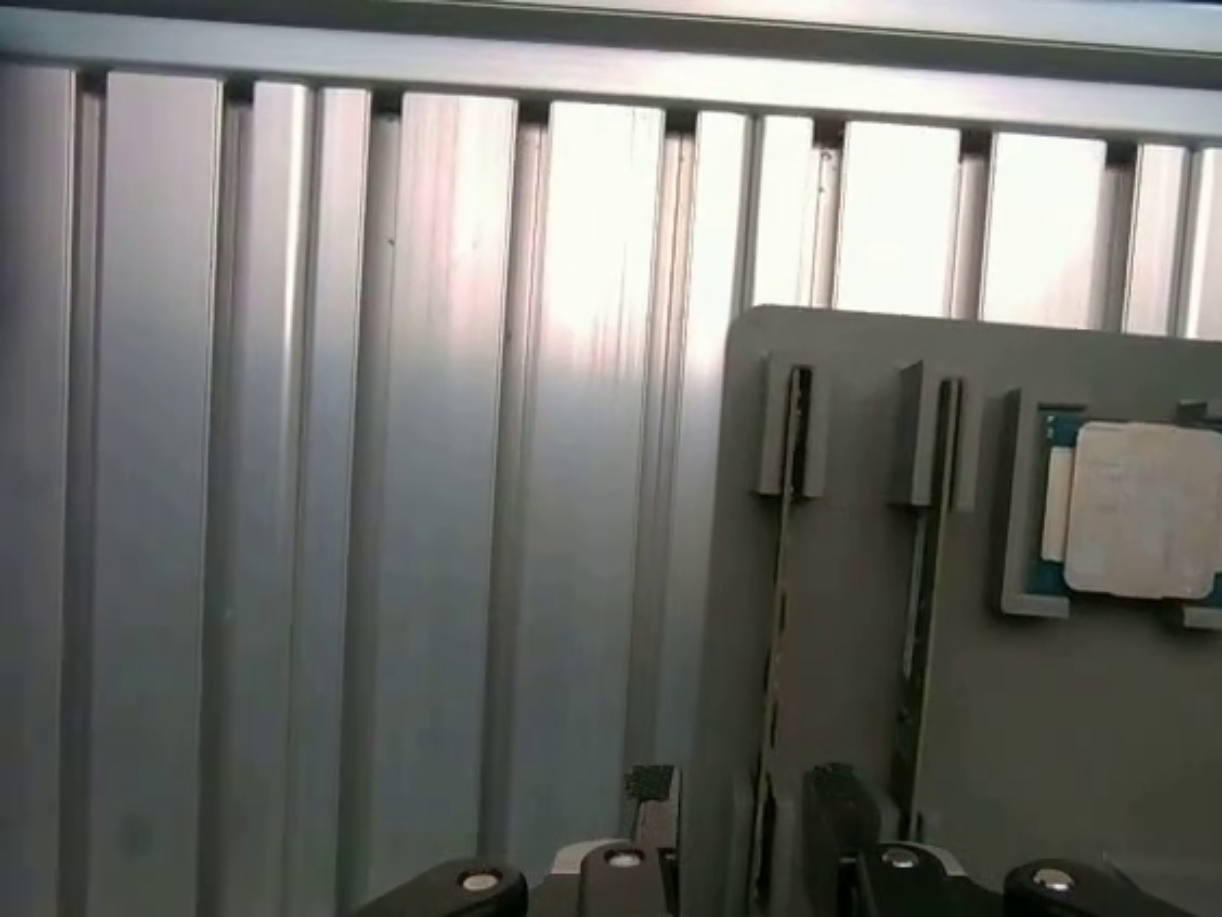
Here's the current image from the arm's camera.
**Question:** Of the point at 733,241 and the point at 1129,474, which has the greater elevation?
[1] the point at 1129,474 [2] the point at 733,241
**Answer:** 1

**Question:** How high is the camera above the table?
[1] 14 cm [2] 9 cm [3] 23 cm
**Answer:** 3

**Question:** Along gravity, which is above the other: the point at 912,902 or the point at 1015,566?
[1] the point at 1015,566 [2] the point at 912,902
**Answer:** 2

